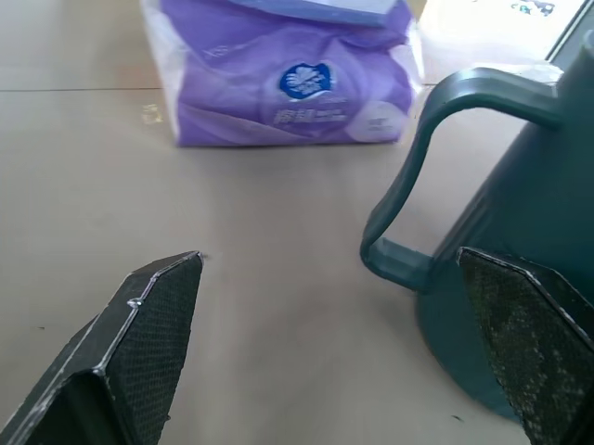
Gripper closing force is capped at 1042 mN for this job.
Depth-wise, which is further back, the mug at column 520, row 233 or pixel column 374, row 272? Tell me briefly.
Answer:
Farther: pixel column 374, row 272
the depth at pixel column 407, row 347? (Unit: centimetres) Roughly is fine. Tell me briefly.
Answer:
13 centimetres from the camera.
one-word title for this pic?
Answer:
Tabletop
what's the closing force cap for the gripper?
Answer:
The closing force is capped at 1042 mN.
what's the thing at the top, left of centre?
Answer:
It's a purple and white soft plastic pack with a blue logo, probably tissues.
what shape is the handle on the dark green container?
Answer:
It's a curved, open loop sticking out from the side.
